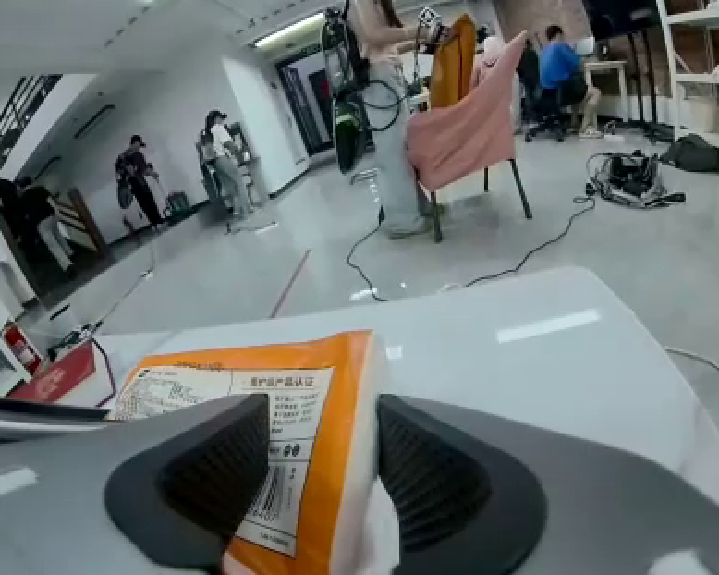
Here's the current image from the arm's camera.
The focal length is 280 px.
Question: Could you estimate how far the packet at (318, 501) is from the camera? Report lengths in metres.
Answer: 0.08

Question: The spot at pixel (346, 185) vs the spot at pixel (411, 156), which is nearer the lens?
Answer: spot at pixel (411, 156)

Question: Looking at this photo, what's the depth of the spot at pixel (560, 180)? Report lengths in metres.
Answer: 1.56

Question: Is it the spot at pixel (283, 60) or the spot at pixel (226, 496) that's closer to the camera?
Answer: spot at pixel (226, 496)

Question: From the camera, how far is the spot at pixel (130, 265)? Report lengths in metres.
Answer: 2.39

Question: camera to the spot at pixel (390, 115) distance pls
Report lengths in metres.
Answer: 1.19

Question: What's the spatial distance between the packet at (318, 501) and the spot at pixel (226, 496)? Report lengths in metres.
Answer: 0.03

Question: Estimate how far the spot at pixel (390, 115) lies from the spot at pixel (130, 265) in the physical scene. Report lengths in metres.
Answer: 2.92

